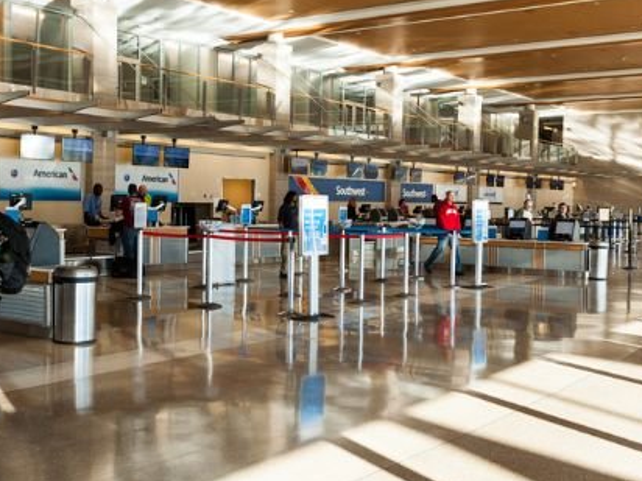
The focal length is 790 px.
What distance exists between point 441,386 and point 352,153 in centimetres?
2189

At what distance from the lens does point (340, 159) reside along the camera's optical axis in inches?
1149

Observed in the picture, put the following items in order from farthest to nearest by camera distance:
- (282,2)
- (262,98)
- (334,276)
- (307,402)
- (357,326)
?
(262,98), (282,2), (334,276), (357,326), (307,402)

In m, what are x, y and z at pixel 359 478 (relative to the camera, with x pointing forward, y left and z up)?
(4.28, -0.20, -1.27)

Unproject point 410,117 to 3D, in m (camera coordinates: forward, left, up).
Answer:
(30.28, -3.36, 4.67)

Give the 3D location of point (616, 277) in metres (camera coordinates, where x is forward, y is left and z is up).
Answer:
(17.17, -6.17, -0.78)

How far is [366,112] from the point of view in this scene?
27.3m

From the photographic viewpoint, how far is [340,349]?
8.05 meters

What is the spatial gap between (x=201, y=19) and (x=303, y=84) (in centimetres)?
657

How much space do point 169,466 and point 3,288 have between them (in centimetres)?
134

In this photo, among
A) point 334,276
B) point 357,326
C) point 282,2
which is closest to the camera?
point 357,326

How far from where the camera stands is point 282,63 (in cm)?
2315

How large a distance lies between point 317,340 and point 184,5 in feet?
42.3

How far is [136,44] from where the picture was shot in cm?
2183

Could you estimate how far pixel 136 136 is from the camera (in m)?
21.0

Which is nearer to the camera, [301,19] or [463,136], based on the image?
[301,19]

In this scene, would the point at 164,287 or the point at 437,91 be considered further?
the point at 437,91

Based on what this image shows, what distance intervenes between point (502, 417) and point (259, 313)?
527 centimetres

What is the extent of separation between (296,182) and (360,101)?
2137 centimetres

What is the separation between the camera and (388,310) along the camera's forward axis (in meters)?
11.1

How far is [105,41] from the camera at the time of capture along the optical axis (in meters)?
17.6

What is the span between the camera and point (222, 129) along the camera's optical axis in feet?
66.1
